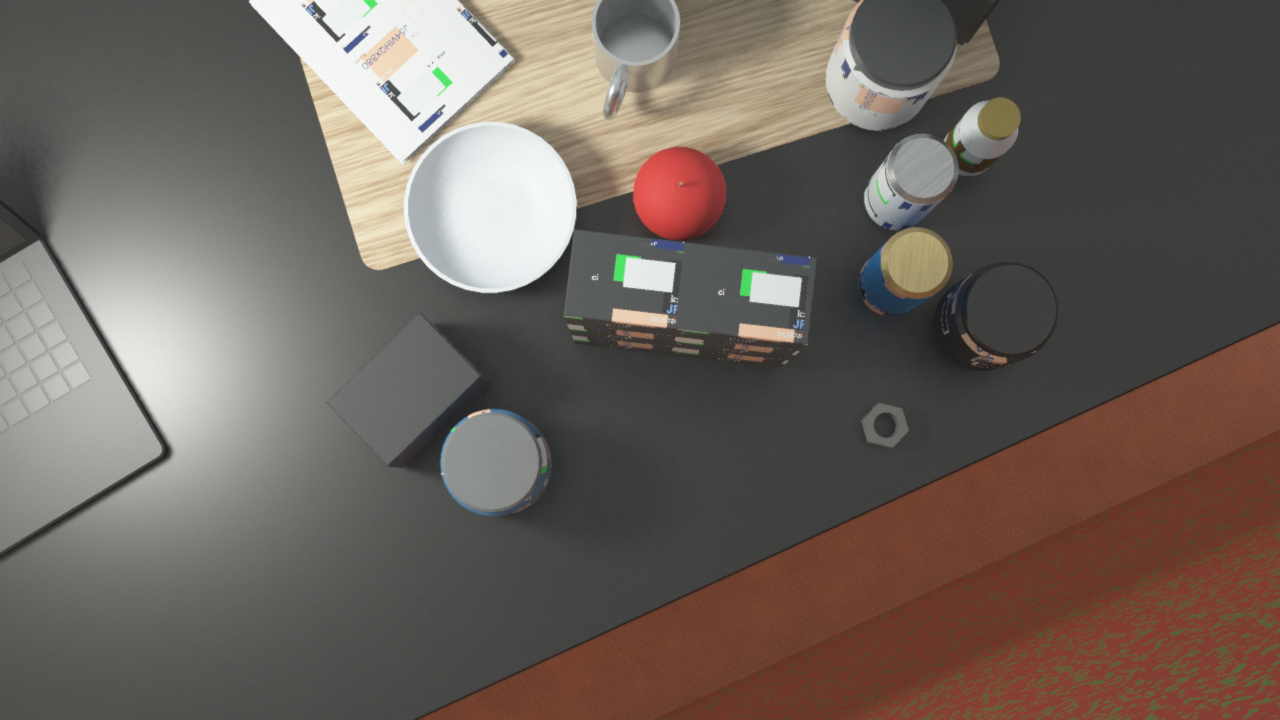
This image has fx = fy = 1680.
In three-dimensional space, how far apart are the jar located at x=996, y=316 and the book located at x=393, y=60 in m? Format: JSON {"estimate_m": 0.53}
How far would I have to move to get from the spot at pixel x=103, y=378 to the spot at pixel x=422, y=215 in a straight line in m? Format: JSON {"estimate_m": 0.29}
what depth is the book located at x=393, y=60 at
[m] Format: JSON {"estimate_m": 1.37}
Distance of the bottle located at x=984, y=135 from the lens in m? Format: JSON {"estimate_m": 1.27}
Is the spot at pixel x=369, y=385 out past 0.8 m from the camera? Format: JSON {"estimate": true}
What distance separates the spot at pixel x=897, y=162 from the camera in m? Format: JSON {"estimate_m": 1.24}
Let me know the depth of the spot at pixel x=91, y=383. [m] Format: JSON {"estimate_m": 1.35}
